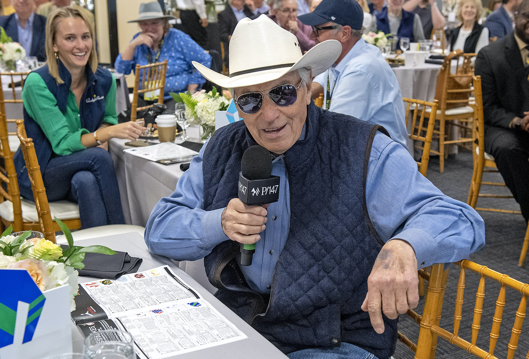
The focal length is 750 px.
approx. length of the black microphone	0.23 m.
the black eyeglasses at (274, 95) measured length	0.13 m.
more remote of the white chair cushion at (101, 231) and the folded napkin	The white chair cushion.
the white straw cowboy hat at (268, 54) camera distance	1.63 m.
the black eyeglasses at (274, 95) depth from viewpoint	1.62 m.
